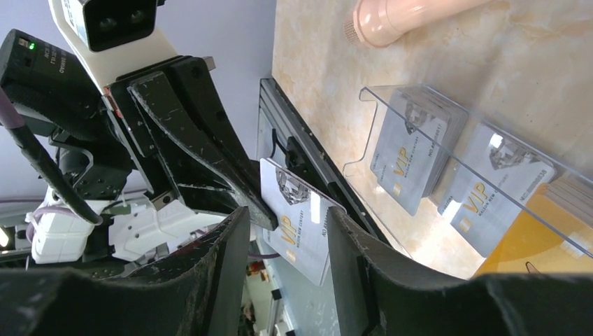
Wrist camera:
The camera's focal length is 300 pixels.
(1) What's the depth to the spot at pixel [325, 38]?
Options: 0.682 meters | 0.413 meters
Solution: 0.413 meters
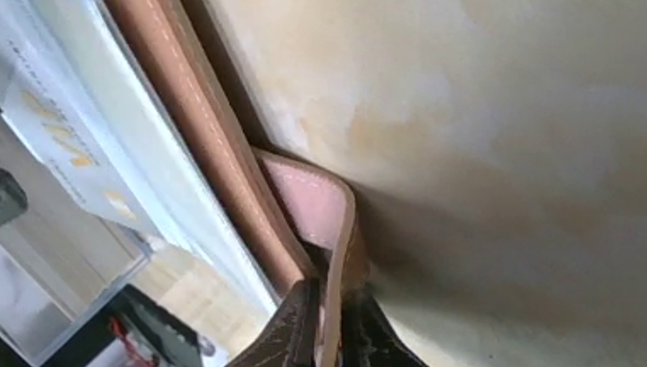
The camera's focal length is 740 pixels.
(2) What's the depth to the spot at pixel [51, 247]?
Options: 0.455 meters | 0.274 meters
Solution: 0.274 meters
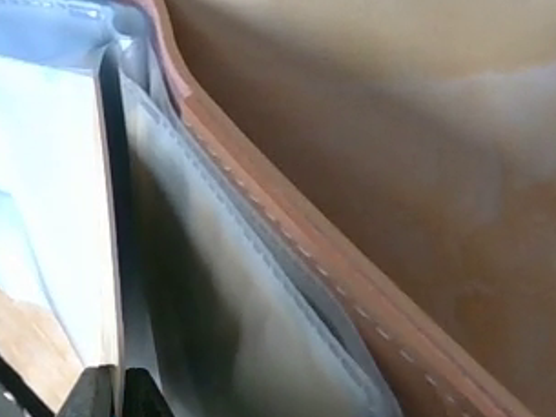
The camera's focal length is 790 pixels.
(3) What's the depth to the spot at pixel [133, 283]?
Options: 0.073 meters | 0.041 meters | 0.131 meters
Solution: 0.131 meters
